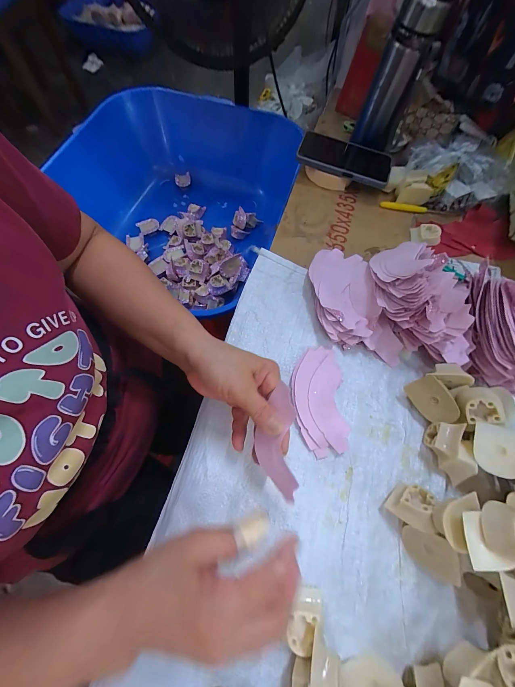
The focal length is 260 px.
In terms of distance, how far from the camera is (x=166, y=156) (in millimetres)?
732

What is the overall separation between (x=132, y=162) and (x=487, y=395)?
879 millimetres

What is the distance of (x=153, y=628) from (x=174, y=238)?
70.9 centimetres

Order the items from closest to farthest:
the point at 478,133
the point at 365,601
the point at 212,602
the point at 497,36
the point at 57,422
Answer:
the point at 212,602, the point at 57,422, the point at 365,601, the point at 497,36, the point at 478,133

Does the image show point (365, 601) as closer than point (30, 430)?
No

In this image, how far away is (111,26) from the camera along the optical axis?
1.581 meters

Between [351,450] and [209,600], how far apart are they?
21.0 centimetres

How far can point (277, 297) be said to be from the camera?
39.2 centimetres

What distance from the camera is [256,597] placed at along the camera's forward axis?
0.176 meters

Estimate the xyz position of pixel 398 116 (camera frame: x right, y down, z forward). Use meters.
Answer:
(0.242, -0.390, 0.448)

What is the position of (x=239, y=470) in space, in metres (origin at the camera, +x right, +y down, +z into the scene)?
(-0.021, 0.146, 0.301)

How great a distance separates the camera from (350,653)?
9.64 inches

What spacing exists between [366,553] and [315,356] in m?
0.224

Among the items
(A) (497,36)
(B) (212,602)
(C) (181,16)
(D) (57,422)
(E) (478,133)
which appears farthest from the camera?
(C) (181,16)

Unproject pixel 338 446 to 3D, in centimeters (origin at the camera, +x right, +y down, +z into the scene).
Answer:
(9.8, 12.4, 31.4)

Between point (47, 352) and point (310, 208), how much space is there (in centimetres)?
43.3

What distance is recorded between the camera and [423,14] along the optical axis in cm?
34.6

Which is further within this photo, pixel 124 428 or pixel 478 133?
pixel 478 133

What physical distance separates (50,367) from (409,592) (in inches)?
15.41

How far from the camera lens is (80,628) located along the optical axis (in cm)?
17.5

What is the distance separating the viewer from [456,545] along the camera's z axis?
0.767ft

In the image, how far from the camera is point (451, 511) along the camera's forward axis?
0.800ft

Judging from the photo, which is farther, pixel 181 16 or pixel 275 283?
pixel 181 16
